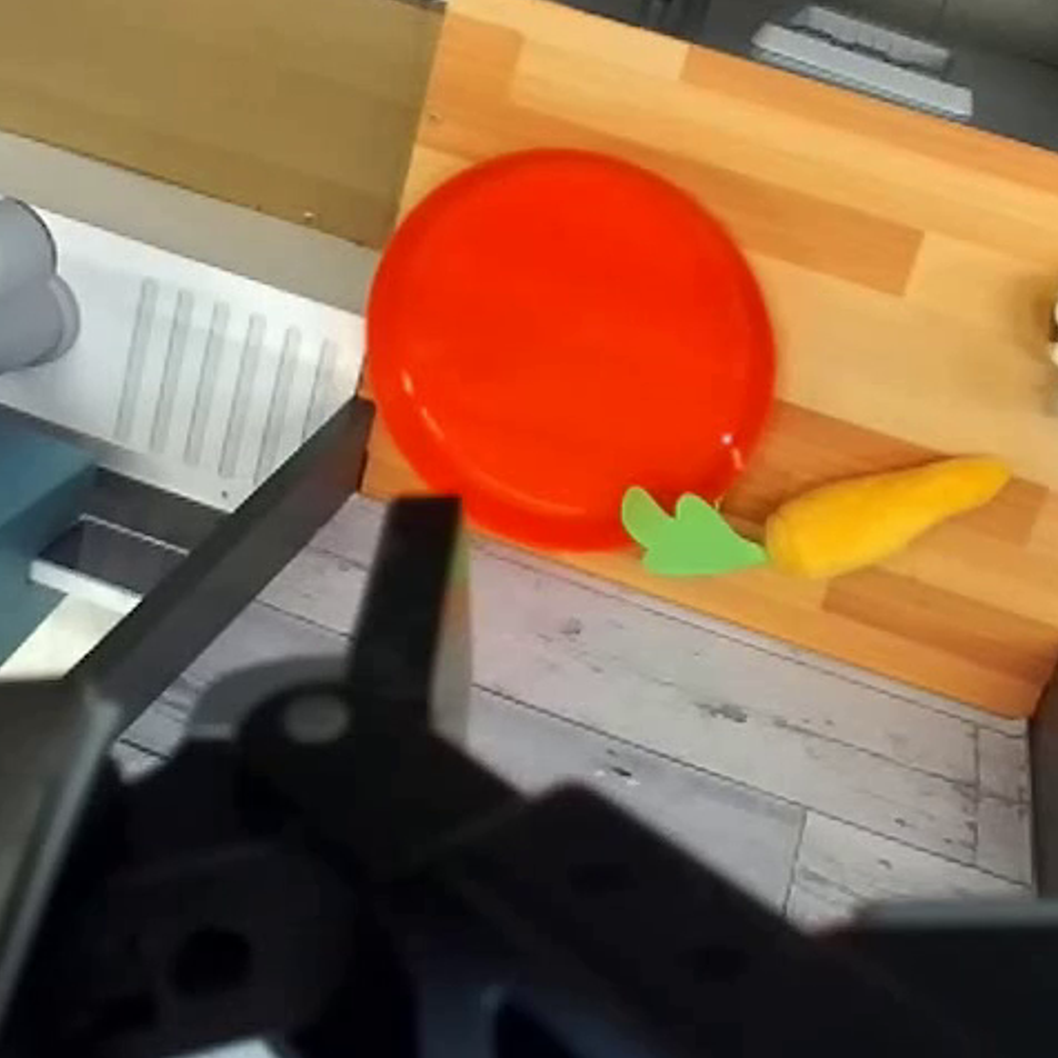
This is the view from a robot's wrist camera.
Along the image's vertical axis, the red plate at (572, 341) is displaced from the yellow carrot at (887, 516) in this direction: up.
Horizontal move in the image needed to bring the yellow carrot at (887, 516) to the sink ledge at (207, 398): left.
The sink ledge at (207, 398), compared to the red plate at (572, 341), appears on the left side in the image.
